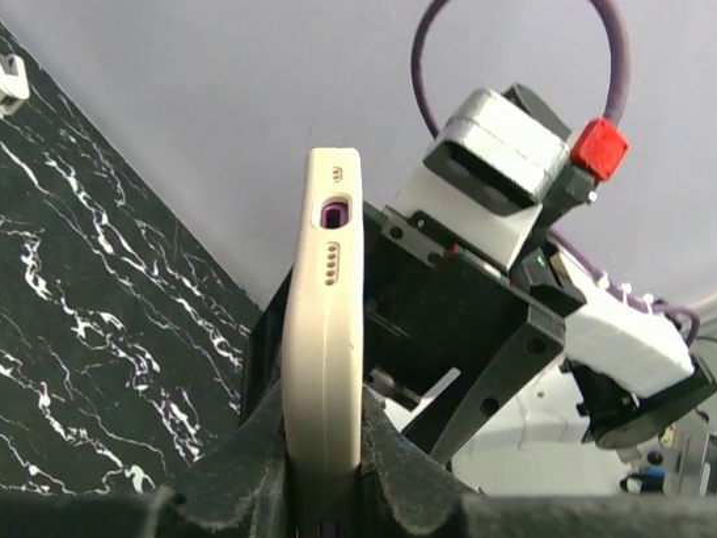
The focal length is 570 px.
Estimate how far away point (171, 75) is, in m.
0.649
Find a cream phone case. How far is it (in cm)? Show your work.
Pixel: (321, 335)
Edges: (282, 388), (360, 389)
Size in the image = √((360 − 282)² + (389 − 388)²) = 78 px
Real size ≈ 1.1 cm
Distance = focal length × real size ÷ size in the image = 570 × 1.1 ÷ 78 = 8.0 cm
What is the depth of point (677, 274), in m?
0.753
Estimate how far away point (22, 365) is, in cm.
43.2
